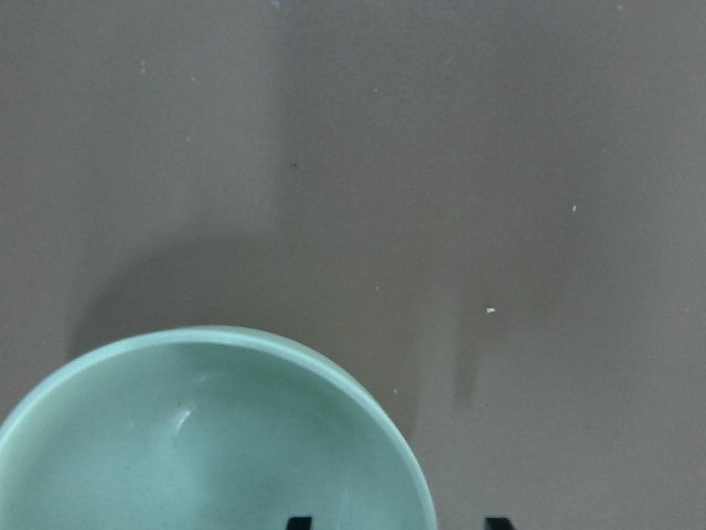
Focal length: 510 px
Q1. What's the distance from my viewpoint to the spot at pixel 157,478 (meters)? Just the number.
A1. 0.195

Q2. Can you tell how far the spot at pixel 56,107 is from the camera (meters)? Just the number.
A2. 0.184

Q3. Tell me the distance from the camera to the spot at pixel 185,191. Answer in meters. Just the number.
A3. 0.189

